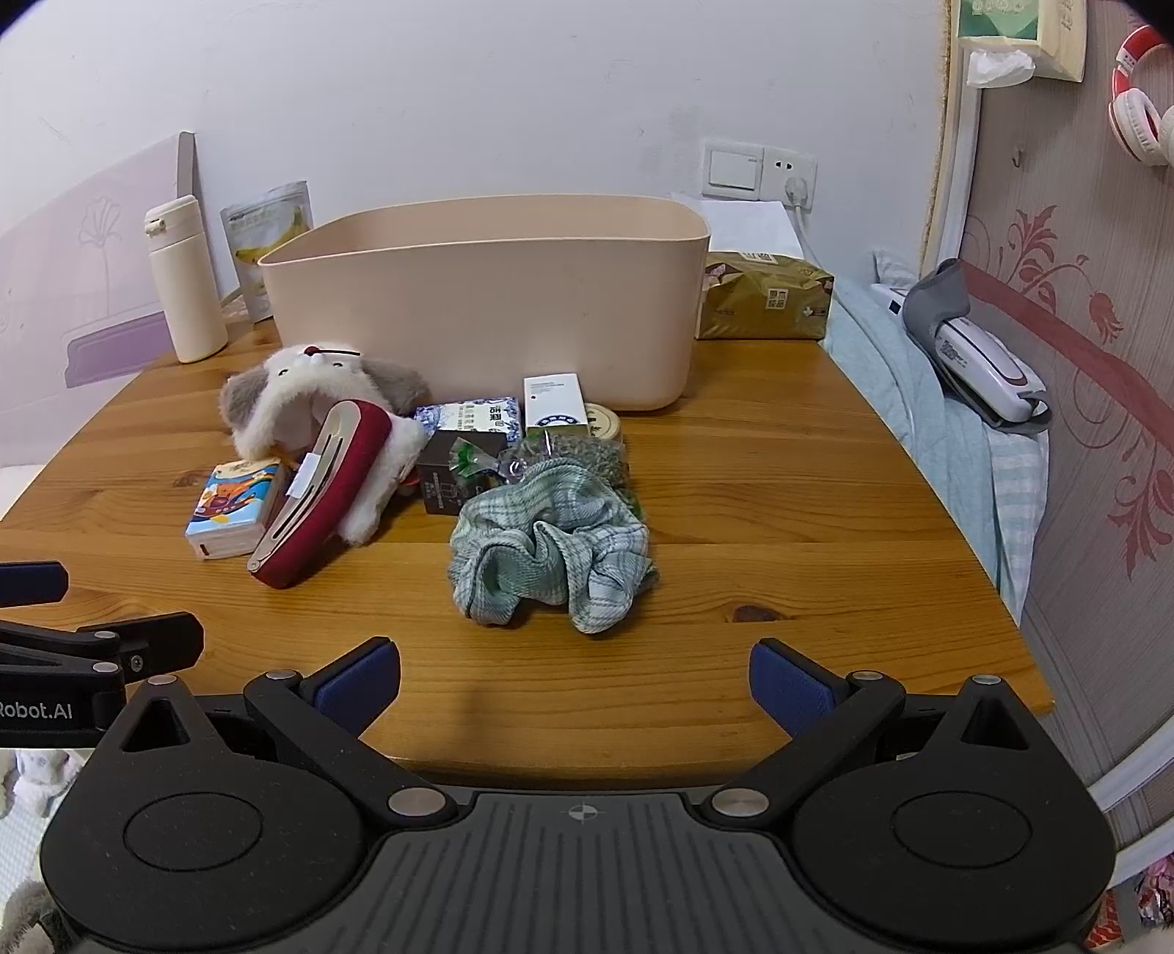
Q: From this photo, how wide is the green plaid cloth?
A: 8.7 centimetres.
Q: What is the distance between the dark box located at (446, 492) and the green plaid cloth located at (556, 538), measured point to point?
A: 8.2 centimetres.
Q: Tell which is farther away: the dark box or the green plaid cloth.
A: The dark box.
